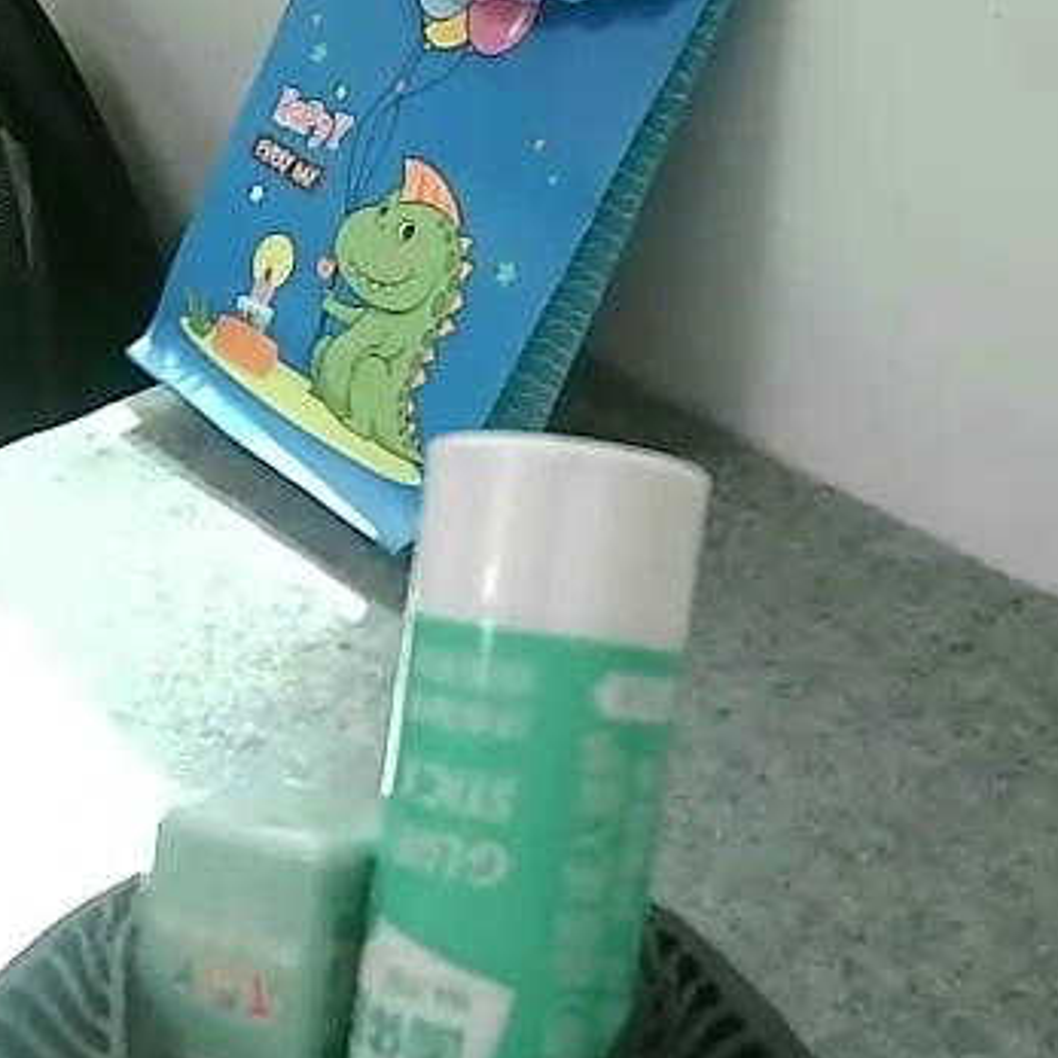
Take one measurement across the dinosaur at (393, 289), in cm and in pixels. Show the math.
Actual span ≈ 10.2 cm
Edges: (355, 430), (428, 165)
Span in the image = sqrt((428 - 355)^2 + (430 - 165)^2) = 275 px
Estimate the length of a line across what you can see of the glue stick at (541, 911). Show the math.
Actual span ≈ 2.0 cm
Edges: (372, 888), (641, 925)
Span in the image = sqrt((641 - 372)^2 + (925 - 888)^2) = 272 px
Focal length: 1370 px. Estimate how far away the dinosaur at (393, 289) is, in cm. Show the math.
Distance = focal length * actual span / span in the image = 1370 * 10.2 / 275 = 50.8 cm
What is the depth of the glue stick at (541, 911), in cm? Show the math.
Distance = focal length * actual span / span in the image = 1370 * 2.0 / 272 = 10.1 cm
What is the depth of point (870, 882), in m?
0.394
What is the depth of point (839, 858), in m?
0.402
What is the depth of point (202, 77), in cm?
80.0
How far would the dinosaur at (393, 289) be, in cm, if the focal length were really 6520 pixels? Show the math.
Distance = focal length * actual span / span in the image = 6520 * 10.2 / 275 = 241.8 cm
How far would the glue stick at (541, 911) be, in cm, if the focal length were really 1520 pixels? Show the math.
Distance = focal length * actual span / span in the image = 1520 * 2.0 / 272 = 11.2 cm
